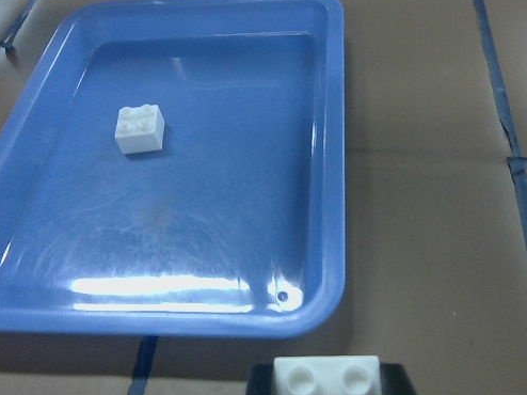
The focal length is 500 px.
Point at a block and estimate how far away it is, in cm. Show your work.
Pixel: (140, 130)
Edges: (115, 129), (163, 129)
Span in the image = 163 - 115 = 48 px
True span ~ 3.7 cm
Distance = focal length * true span / span in the image = 500 * 3.7 / 48 = 38.5 cm
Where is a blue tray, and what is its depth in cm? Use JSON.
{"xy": [210, 235], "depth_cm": 34.7}
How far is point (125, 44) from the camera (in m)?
0.492
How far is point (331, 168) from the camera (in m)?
0.332
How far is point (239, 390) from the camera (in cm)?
28.2
